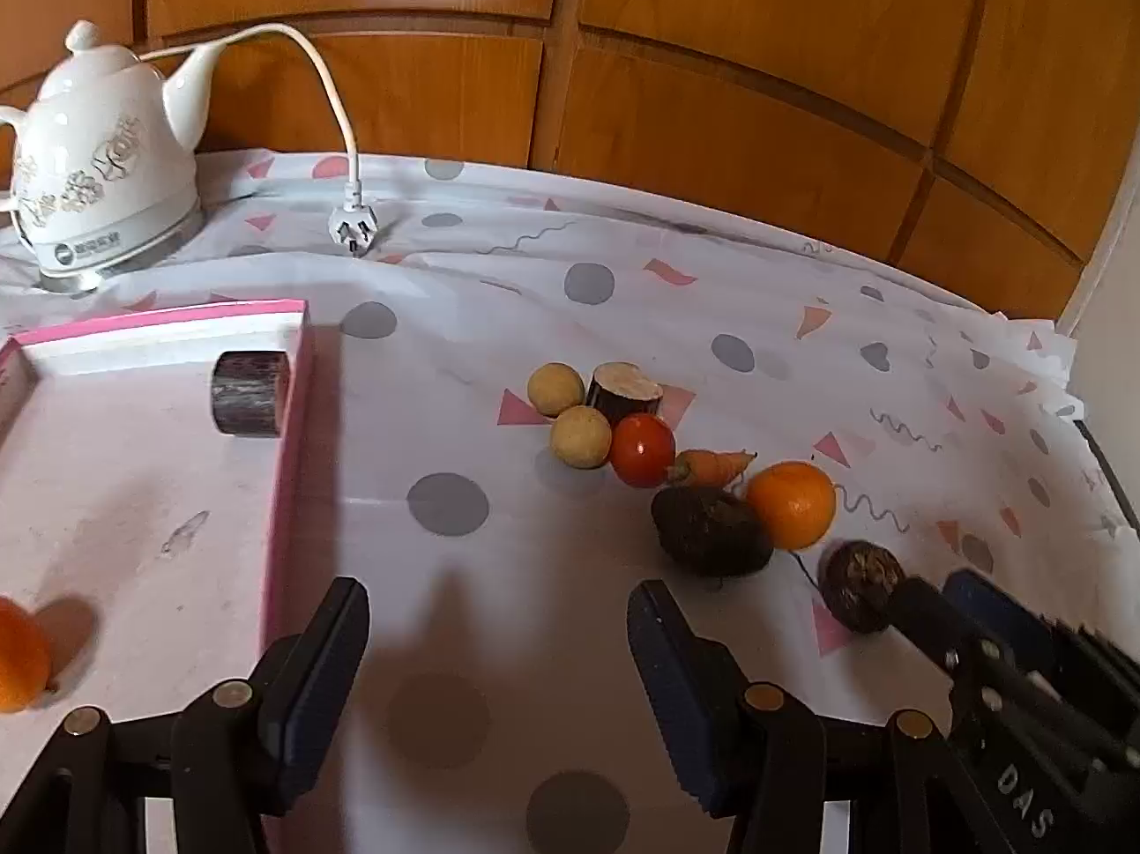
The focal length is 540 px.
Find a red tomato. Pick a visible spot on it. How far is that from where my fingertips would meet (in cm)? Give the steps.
Where the fingertips would meet: at (494, 585), depth ≈ 13.1 cm
Red tomato: at (644, 448), depth ≈ 21.3 cm
Forward = object depth - fingertip depth = 21.3 - 13.1 = 8.2 cm
Right of the fingertips ≈ 6.0 cm
Down from the fingertips ≈ -3.3 cm
Distance = sqrt(forward^2 + right^2 + down^2) = sqrt(8.2^2 + 6.0^2 + (-3.3)^2) = 10.7 cm
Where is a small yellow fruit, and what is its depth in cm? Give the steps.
Pixel: (581, 436)
Edge pixels: (573, 467), (588, 407)
Apparent span = sqrt((588 - 573)^2 + (467 - 407)^2) = 62 px
Actual span ≈ 2.5 cm
Distance from the camera = focal length * actual span / apparent span = 540 * 2.5 / 62 = 21.8 cm
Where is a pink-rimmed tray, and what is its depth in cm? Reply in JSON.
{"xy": [82, 488], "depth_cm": 18.0}
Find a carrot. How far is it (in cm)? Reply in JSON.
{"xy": [699, 468], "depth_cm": 21.1}
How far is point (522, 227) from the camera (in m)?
0.376
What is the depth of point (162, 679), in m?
0.136
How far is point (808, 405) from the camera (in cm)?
28.8
